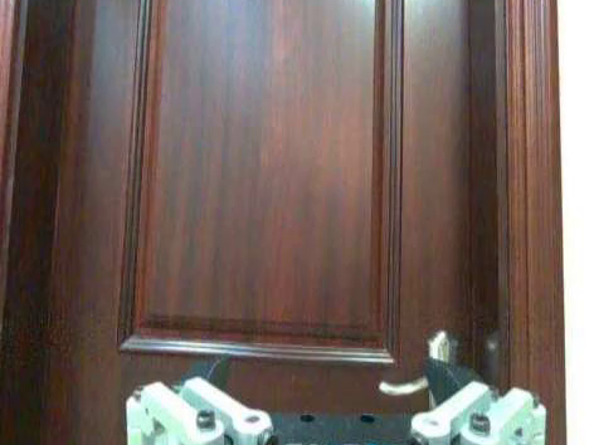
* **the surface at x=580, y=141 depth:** 54 centimetres.
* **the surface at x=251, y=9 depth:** 69 centimetres.
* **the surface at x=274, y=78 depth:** 68 centimetres.
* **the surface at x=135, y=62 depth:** 69 centimetres.
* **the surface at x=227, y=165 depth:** 67 centimetres.
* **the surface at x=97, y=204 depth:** 67 centimetres.
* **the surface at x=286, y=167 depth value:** 66 centimetres.
